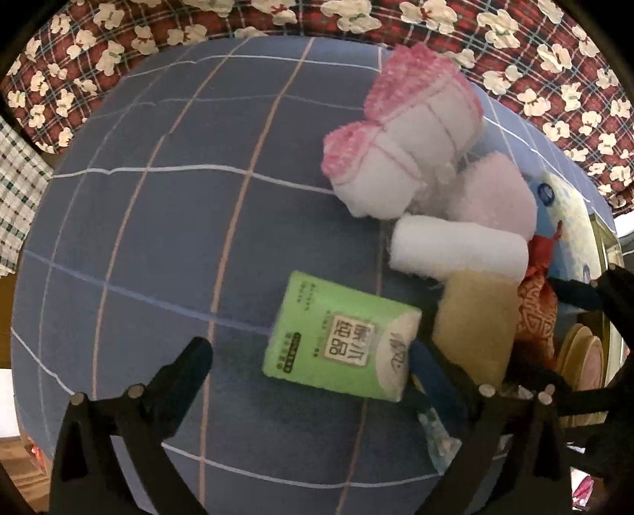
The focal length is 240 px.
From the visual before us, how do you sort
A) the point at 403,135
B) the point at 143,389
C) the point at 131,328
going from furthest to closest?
1. the point at 131,328
2. the point at 403,135
3. the point at 143,389

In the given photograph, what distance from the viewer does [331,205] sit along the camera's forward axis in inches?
5.82

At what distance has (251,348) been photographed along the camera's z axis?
12.4cm

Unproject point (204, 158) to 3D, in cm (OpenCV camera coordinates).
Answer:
(-7.7, -8.1, 15.1)

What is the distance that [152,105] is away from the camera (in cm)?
16.7

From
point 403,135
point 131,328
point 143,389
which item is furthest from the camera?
point 131,328

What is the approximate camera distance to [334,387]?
0.101 meters

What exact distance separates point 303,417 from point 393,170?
13.7 centimetres

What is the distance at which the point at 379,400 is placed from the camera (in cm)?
12.2

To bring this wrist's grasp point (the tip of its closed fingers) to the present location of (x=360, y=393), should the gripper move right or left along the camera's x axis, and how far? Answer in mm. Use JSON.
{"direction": "right", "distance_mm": 23}

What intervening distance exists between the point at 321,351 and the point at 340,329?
0.50 inches

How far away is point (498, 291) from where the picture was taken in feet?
0.284

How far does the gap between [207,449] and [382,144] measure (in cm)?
19.2

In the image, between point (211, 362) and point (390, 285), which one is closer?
point (211, 362)

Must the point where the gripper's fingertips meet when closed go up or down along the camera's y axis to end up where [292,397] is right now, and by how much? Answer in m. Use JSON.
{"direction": "down", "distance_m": 0.034}

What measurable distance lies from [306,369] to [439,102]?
13.8 cm

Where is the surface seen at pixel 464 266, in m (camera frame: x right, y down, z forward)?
(0.077, -0.002, 0.104)

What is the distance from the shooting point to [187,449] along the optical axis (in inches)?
4.09

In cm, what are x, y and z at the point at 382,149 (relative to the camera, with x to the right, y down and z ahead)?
(3.4, -5.8, 10.3)

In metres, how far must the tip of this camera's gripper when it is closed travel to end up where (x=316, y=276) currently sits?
0.032

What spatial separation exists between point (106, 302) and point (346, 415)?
16.9 centimetres

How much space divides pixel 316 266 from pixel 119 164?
0.629 ft

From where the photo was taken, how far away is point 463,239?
4.12 inches

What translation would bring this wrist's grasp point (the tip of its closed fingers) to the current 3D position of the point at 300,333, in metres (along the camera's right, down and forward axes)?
(-0.004, -0.007, -0.026)

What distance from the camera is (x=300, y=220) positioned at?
5.65 inches

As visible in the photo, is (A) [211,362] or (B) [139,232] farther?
(B) [139,232]

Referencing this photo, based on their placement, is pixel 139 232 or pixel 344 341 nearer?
pixel 344 341
